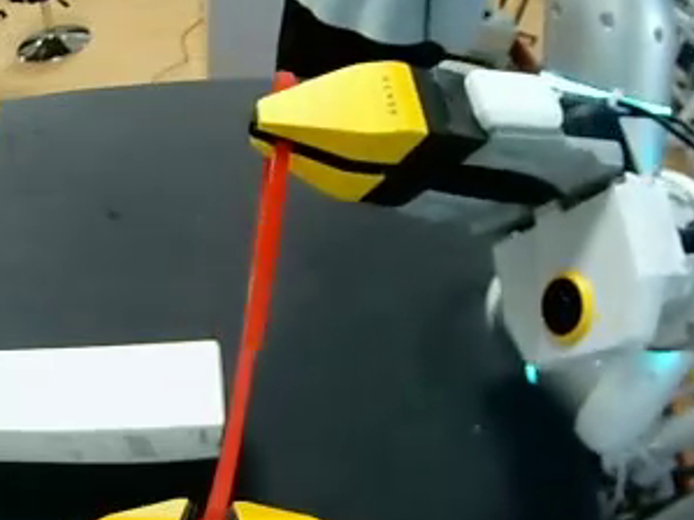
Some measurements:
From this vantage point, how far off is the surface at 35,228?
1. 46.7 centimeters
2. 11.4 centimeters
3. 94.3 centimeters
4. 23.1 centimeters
1
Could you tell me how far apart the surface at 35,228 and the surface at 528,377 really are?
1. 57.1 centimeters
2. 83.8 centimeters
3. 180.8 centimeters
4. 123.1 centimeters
1
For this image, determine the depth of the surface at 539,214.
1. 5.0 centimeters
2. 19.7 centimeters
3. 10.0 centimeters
2
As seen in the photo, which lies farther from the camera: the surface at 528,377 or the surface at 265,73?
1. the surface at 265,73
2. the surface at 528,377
1
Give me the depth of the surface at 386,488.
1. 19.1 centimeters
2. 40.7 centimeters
2
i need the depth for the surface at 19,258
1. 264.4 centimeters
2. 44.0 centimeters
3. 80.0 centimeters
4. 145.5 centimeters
2
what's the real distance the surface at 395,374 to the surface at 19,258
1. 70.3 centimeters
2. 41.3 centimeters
2
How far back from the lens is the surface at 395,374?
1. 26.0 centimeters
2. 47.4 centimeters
2
